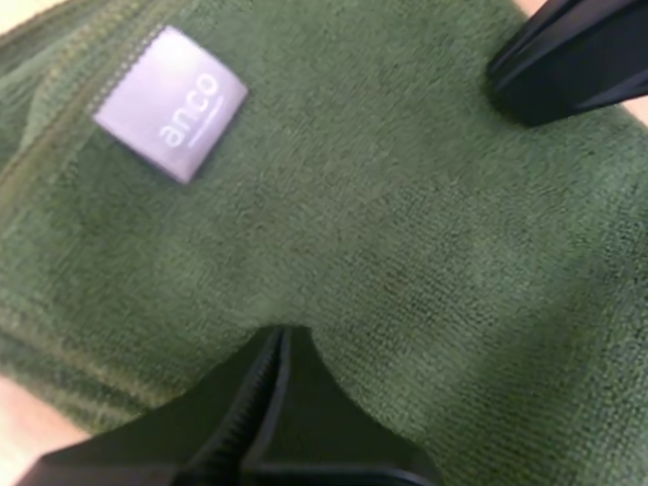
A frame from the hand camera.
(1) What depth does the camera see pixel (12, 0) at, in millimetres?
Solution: 127 millimetres.
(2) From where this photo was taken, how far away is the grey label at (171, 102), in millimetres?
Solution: 100 millimetres.
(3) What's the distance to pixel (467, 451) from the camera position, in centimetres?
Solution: 11.9 centimetres.
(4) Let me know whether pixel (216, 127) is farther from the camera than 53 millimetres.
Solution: Yes.
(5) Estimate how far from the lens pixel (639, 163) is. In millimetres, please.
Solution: 150 millimetres.
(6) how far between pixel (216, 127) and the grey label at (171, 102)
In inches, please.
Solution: 0.5 inches.
